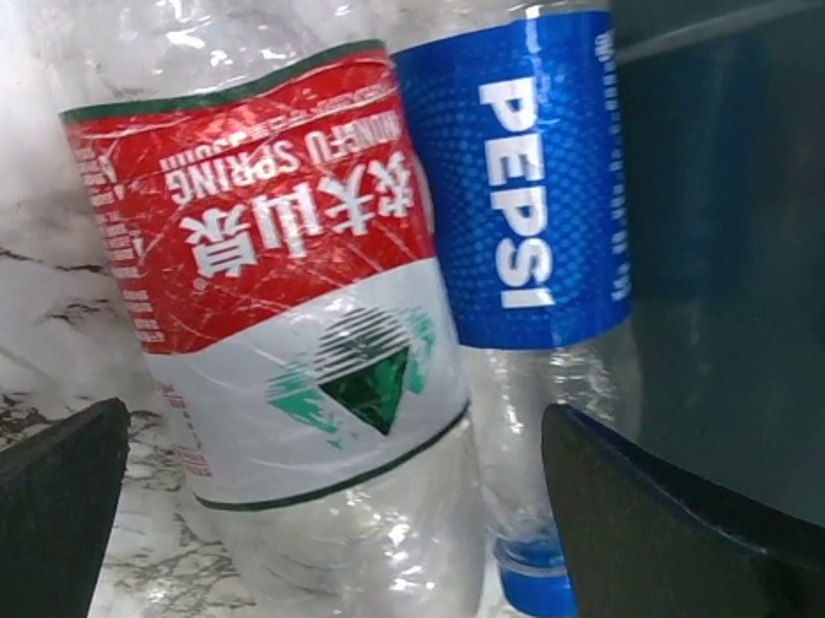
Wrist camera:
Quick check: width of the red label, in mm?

41

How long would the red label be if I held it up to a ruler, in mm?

65

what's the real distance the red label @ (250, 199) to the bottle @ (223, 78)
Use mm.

21

